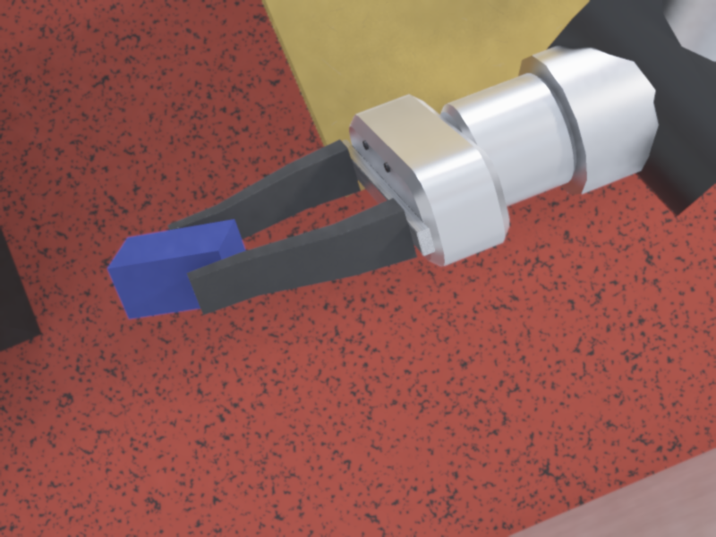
Prompt: Order the spot at (237, 299) and the spot at (602, 336) by distance to the camera: which is closest?
Response: the spot at (237, 299)

Prompt: How far away from the viewer does the spot at (652, 277) sit? Use m.
Response: around 1.48 meters

Prompt: Please report the distance between the lens and the block at (167, 265). Use m.
Response: around 0.54 meters

